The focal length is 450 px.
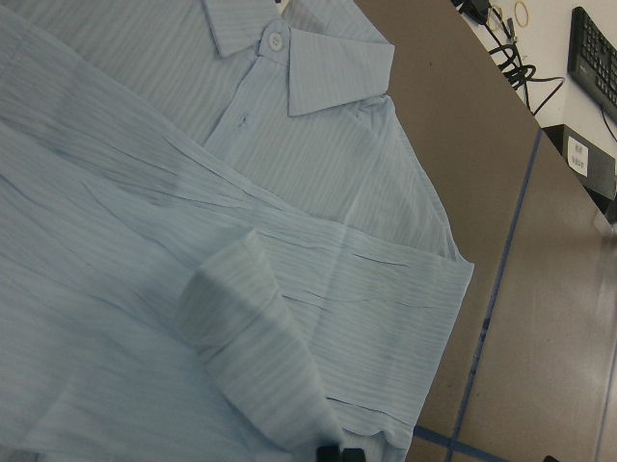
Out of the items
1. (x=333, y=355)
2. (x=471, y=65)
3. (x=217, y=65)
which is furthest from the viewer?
(x=471, y=65)

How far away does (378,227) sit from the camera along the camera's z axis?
391 mm

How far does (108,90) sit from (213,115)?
0.215ft

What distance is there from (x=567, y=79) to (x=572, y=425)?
25.40 inches

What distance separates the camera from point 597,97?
3.166ft

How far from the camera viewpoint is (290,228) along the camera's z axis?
0.33 metres

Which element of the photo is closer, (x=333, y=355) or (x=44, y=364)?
(x=44, y=364)

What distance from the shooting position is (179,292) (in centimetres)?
27.8

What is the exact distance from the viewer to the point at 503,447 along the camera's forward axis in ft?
1.74

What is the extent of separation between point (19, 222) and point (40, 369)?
3.00 inches

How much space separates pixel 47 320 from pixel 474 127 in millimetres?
437

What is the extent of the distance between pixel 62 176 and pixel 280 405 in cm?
16.7

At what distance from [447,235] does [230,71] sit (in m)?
0.27

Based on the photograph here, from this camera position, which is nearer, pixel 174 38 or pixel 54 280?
pixel 54 280

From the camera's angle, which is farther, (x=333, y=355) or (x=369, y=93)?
(x=369, y=93)

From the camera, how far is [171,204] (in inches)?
10.85

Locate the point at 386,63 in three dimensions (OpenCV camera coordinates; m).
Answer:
(0.068, -0.151, 0.396)

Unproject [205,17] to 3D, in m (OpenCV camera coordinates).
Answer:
(-0.067, -0.141, 0.292)

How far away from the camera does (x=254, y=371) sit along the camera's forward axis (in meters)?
0.24

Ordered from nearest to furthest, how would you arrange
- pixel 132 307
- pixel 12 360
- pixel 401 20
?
pixel 12 360 → pixel 132 307 → pixel 401 20

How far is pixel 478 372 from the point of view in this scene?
495 millimetres

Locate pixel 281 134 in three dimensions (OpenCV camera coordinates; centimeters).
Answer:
(-2.0, -7.3, 33.0)

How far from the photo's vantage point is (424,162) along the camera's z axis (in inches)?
17.09
